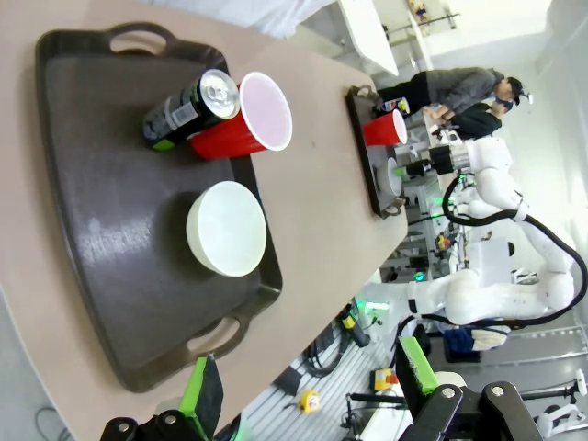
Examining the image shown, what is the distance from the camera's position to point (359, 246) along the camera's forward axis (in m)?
0.820

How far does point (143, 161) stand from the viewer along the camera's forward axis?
35.0cm

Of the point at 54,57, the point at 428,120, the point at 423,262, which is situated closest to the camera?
the point at 54,57

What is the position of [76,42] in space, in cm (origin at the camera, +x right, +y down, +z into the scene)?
(-23.4, -19.8, 26.6)

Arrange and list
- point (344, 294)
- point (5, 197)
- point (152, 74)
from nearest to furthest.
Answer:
point (5, 197)
point (152, 74)
point (344, 294)

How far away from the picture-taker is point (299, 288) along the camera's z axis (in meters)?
0.580

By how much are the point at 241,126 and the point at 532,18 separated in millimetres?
4337

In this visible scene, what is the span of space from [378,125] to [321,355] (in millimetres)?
660

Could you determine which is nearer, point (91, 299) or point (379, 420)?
point (91, 299)

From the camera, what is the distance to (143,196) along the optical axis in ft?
1.133

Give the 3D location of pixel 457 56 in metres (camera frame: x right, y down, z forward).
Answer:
(2.088, -2.150, 3.502)

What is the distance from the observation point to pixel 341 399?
3.072ft

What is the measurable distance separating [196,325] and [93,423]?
0.176 m

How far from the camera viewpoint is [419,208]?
255.3 centimetres

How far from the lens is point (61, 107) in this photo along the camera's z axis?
265mm

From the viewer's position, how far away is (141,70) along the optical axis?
0.351 metres

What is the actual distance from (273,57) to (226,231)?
1.344 ft

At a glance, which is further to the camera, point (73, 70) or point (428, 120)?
point (428, 120)

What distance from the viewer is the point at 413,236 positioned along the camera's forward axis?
2765mm

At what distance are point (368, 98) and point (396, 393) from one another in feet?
3.476

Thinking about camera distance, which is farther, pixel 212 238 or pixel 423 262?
pixel 423 262

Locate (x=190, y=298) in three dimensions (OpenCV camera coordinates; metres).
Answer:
(-0.124, 0.087, 0.383)

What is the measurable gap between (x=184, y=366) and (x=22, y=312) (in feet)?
0.597
